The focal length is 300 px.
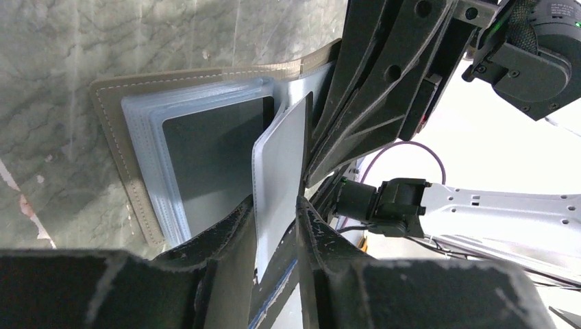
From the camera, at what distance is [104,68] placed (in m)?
0.13

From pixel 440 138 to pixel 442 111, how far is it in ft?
0.21

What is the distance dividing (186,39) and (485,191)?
39.7 centimetres

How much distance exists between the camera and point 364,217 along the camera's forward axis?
0.47m

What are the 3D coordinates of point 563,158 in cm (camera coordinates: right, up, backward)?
(53.3, 1.5, -57.0)

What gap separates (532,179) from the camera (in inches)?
24.21

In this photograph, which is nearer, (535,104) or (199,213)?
(199,213)

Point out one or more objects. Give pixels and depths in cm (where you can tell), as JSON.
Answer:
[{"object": "grey marbled bench", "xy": [171, 34], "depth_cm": 16.1}, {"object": "card holder", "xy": [113, 123], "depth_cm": 14.4}, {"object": "dark rectangle", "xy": [209, 161]}]

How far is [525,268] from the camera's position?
0.69 m

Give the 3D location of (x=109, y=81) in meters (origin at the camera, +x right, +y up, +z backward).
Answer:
(-0.085, 0.040, -0.138)

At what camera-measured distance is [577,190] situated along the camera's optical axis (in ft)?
1.91

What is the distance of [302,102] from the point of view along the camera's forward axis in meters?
0.16

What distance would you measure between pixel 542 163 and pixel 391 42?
0.64 m

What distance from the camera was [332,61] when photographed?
178 mm

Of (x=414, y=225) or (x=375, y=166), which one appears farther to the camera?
(x=375, y=166)

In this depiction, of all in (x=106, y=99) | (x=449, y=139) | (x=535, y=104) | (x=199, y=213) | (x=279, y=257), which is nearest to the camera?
(x=106, y=99)

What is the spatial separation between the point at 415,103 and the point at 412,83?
0.02 metres

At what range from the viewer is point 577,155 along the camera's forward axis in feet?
1.82
